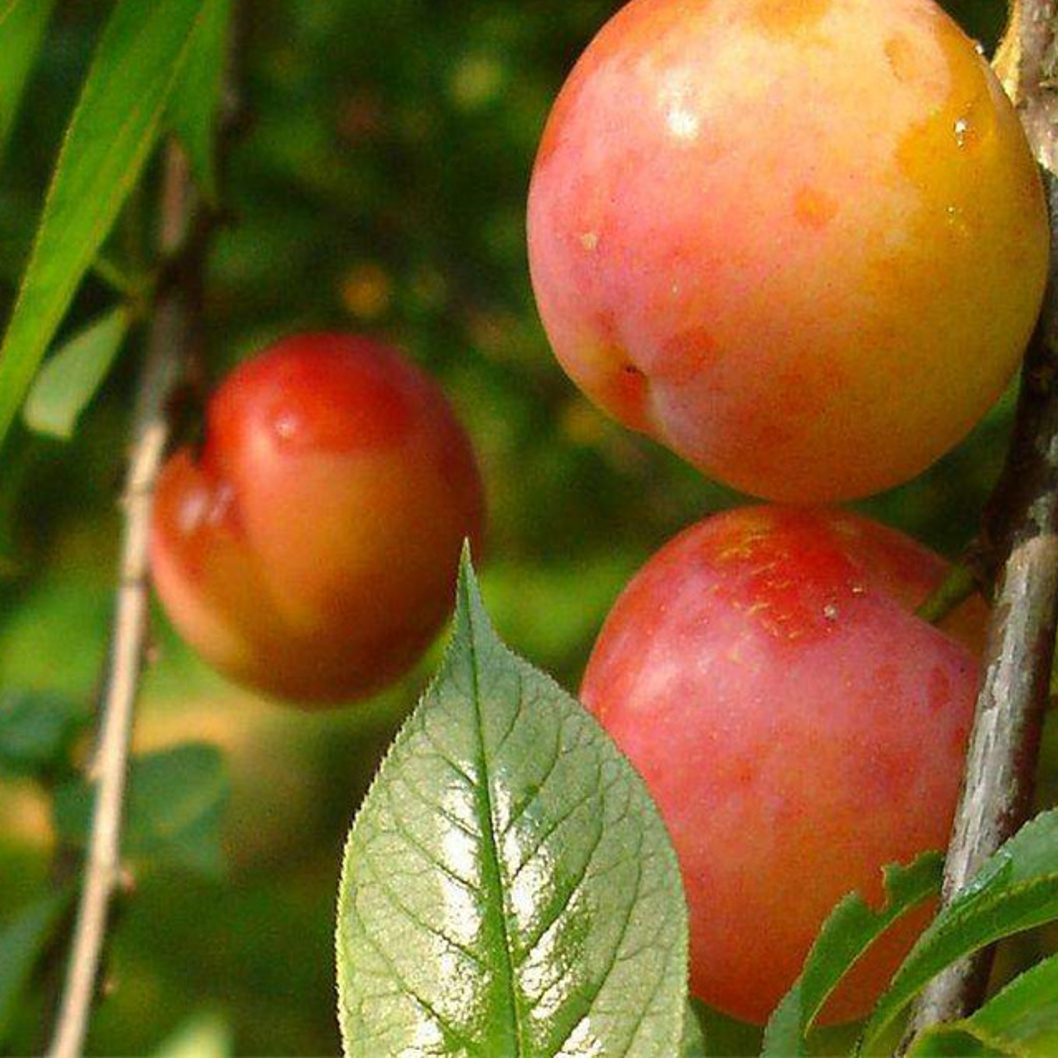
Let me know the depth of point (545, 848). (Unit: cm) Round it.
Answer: approximately 20 cm
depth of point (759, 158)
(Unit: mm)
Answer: approximately 232 mm
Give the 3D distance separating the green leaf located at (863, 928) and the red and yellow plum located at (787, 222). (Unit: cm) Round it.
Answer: approximately 6 cm
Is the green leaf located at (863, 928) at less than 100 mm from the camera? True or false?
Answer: false
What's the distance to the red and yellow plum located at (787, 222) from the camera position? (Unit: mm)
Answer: approximately 231 mm
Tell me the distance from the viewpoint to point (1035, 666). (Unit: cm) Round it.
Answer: approximately 23 cm
